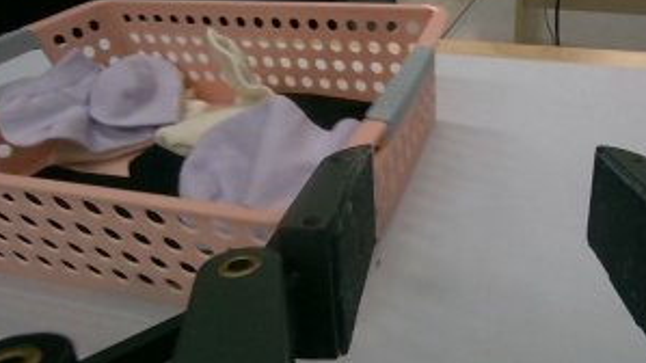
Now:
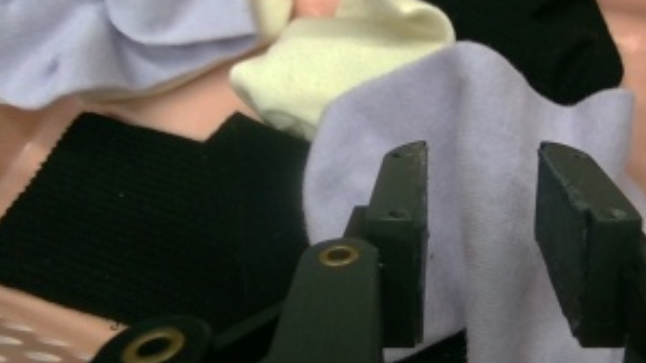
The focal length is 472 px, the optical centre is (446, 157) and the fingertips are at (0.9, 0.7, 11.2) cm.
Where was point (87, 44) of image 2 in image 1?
[72, 119]
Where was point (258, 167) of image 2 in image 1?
[157, 170]
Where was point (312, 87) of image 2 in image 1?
[200, 127]
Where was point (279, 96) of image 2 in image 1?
[182, 135]
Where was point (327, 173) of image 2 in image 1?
[197, 161]
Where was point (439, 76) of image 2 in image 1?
[262, 111]
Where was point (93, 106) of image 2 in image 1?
[60, 164]
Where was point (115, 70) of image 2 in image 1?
[84, 136]
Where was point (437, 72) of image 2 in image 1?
[261, 110]
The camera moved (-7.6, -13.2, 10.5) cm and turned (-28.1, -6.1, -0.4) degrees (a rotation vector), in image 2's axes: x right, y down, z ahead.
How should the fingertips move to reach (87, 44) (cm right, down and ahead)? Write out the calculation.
In image 1: (72, 119)
Lens distortion: small
With the camera's turn undone = (72, 119) rotated by (28.1, 6.1, 0.4) degrees = (94, -134)
Parallax in y = -134 - 44 = -178 px
Pixels from centre = -134 - 157 = -291 px
Depth = (focal length * move down - pixels from centre * move ahead) / parallax = (472 * (-13.2) - (-291) * 10.5) / (-178) = (-6230.4 - (-3055.5)) / (-178) = -3174.9 / (-178) = 17.8 cm
Right of the camera: about -13.7 cm
Down from the camera: about -4.3 cm
From the fingertips = (right, down, depth) - fingertips = (-13.7, -4.3, 17.8) - (0.9, 0.7, 11.2) = (-14.6, -5.0, 6.6) cm
Would closing now pinch that exact spot? no
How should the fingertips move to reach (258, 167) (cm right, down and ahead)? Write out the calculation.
In image 1: (157, 170)
Lens distortion: small
With the camera's turn undone = (157, 170) rotated by (28.1, 6.1, 0.4) degrees = (196, -74)
Parallax in y = -74 - 167 = -241 px
Pixels from centre = -74 - 157 = -231 px
Depth = (focal length * move down - pixels from centre * move ahead) / parallax = (472 * (-13.2) - (-231) * 10.5) / (-241) = (-6230.4 - (-2425.5)) / (-241) = -3804.9 / (-241) = 15.8 cm
Right of the camera = (x - centre x) * depth / focal length = (258 - 446) * 15.8 / 472 = -6.3 cm
Down from the camera = (y - centre y) * depth / focal length = (167 - 157) * 15.8 / 472 = 0.3 cm
From the fingertips = (right, down, depth) - fingertips = (-6.3, 0.3, 15.8) - (0.9, 0.7, 11.2) = (-7.2, -0.4, 4.6) cm
Would closing now pinch that exact spot? no
